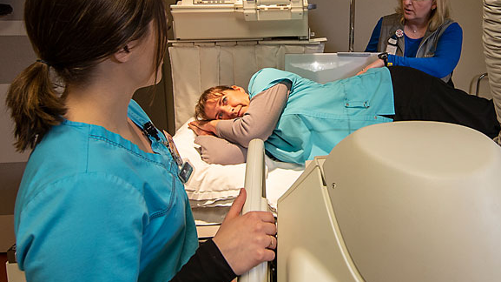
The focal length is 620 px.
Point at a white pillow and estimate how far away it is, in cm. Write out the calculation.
Position in the image: (228, 175)
Opposite edges: (180, 154), (289, 187)
Apparent size = sqrt((289 - 180)**2 + (187 - 154)**2) = 114 px
Physical size ~ 45.6 cm
Depth = focal length * physical size / apparent size = 620 * 45.6 / 114 = 248.0 cm
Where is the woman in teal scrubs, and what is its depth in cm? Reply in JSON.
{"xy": [115, 210], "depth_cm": 105.1}
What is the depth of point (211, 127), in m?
2.927
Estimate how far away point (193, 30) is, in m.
3.035
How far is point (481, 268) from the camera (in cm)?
91.9
